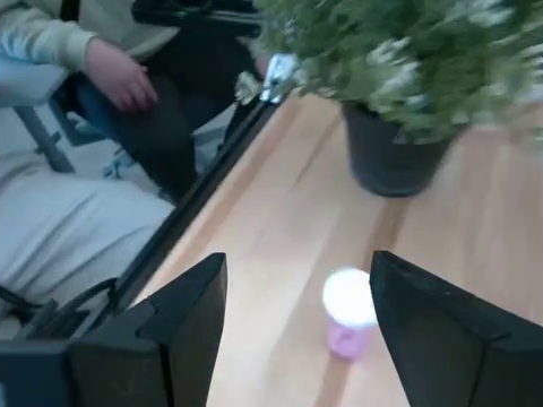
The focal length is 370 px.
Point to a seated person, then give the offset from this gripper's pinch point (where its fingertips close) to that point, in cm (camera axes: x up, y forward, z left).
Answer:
[46,215], offset (0.2, 41.0, 33.2)

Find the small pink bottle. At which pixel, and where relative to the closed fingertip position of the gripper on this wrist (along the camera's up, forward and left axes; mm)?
[347, 312], offset (-28, 49, -24)

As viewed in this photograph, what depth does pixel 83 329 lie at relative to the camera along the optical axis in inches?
8.87

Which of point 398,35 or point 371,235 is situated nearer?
point 398,35

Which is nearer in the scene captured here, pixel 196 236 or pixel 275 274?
pixel 275 274

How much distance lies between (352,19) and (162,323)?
14.0cm

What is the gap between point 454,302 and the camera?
7.2 centimetres

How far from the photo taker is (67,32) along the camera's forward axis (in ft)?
1.976

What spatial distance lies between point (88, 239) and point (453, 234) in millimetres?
456

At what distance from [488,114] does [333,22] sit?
2.90 inches

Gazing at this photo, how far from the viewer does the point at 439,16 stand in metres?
0.139

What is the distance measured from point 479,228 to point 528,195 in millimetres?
49

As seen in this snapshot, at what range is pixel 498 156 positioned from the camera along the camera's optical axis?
0.280 m

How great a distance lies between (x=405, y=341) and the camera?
0.084 m

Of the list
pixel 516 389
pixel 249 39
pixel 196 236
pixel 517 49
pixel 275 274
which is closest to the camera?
pixel 516 389

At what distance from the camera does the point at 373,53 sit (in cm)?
14.6

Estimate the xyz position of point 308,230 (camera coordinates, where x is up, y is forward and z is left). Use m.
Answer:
(-0.019, 0.258, -0.026)

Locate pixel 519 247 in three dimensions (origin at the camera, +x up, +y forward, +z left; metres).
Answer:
(-0.028, 0.232, -0.157)

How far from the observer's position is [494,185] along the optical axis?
0.264 metres
